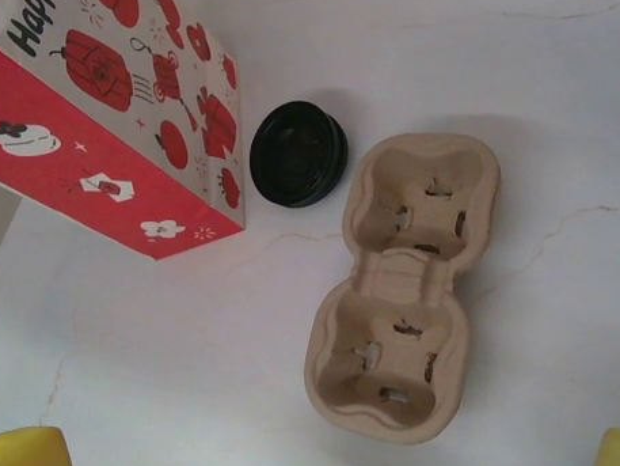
Given the point at column 216, row 344 and the point at column 49, row 220, return the one closer to the camera. Reply in plain English. The point at column 216, row 344, I think.
Taking depth into account, what's the distance between the point at column 212, row 235 and the point at column 186, row 285? Reply in plain English. Straight line: 5.5 cm.
Work out which of the point at column 68, row 275 and the point at column 174, row 208 is closer to the camera. Reply in plain English. Closer: the point at column 174, row 208
What is the distance between the camera and the point at column 254, row 186? Reply in plain English. I'd estimate 51.9 cm.
How much distance separates the camera from the point at column 212, row 235? Reply in plain English. Roughly 50.4 cm.
Camera distance of the point at column 186, row 285? Reply in plain English. About 51.1 cm from the camera.
How long would a straight line from the point at column 68, row 275 to the point at column 174, row 208 be? Reply in plain English. Estimated: 22.3 cm.
